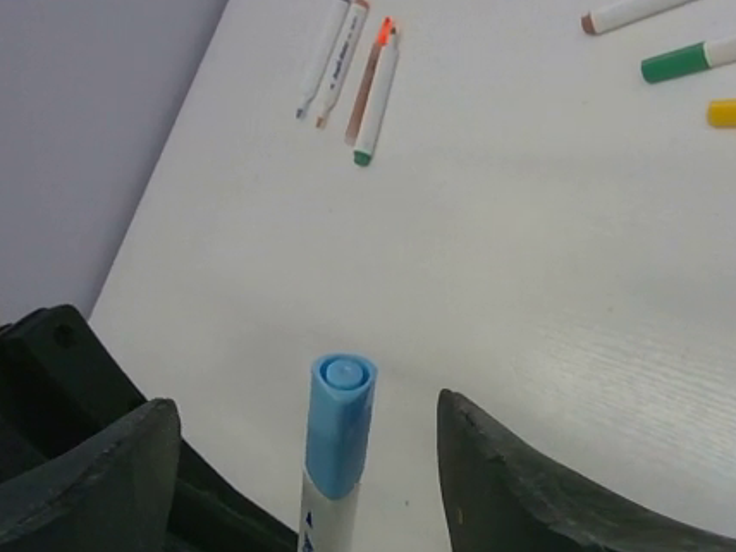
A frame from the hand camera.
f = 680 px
Q1. depth from camera for the blue pen cap at (344, 379)
A1. Around 122mm.

Q2. The blue pen cap at (344, 379) width?
A2. It's about 12mm across.

